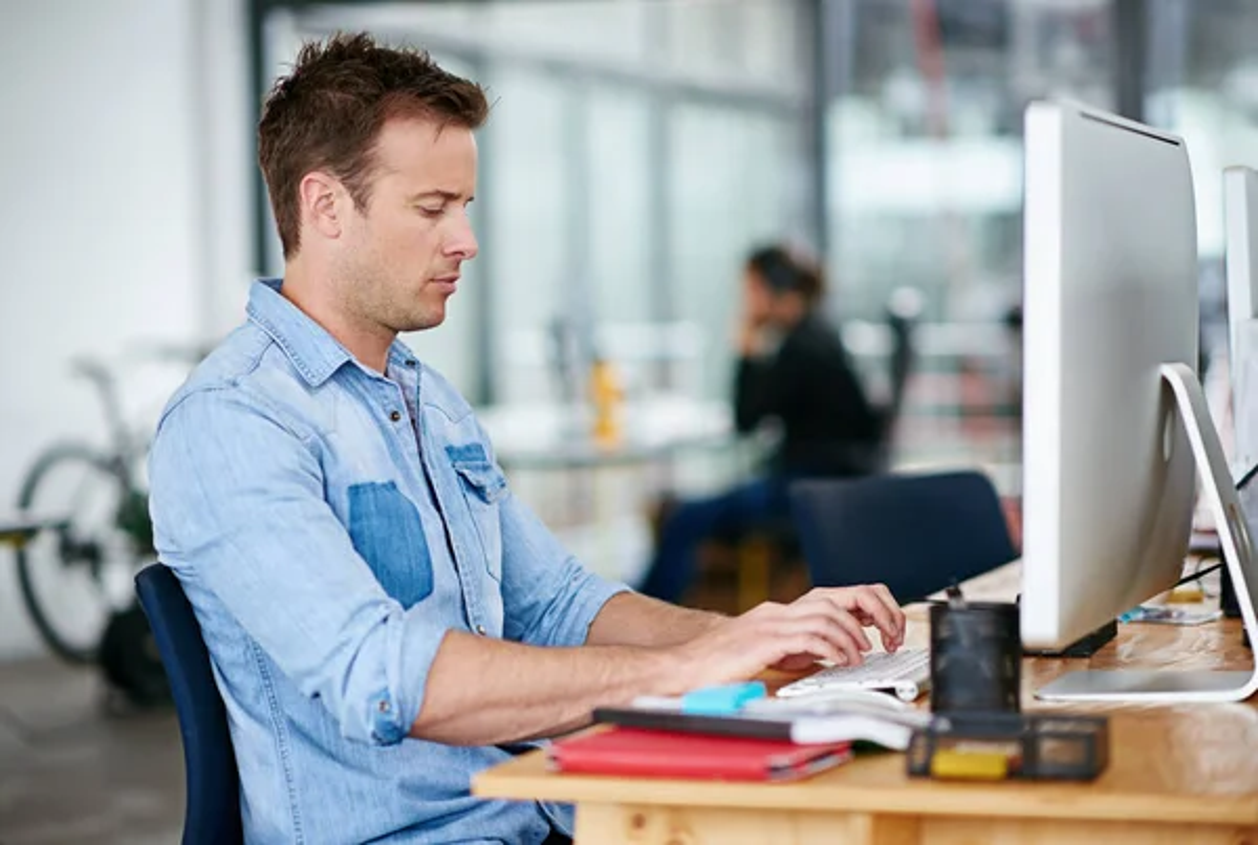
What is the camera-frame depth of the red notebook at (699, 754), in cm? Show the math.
Edges: (550, 748), (843, 762)
Physical size across the view ≈ 23.4 cm
Size in the image = √((843 − 550)² + (762 − 748)²) = 293 px
Focal length ≈ 3100 px
Distance from the camera = focal length × physical size / size in the image = 3100 × 23.4 / 293 = 247.6 cm
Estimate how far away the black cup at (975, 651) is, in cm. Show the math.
Edges: (975, 601), (975, 714)
Physical size across the view ≈ 9.5 cm
Size in the image = 714 − 601 = 113 px
Distance from the camera = focal length × physical size / size in the image = 3100 × 9.5 / 113 = 260.6 cm
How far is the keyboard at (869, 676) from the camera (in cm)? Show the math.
Edges: (779, 688), (926, 687)
Physical size across the view ≈ 13.5 cm
Size in the image = √((926 − 779)² + (688 − 687)²) = 147 px
Distance from the camera = focal length × physical size / size in the image = 3100 × 13.5 / 147 = 284.7 cm
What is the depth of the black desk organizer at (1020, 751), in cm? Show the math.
Edges: (907, 747), (1108, 746)
Physical size across the view ≈ 15.9 cm
Size in the image = √((1108 − 907)² + (747 − 746)²) = 201 px
Distance from the camera = focal length × physical size / size in the image = 3100 × 15.9 / 201 = 245.2 cm
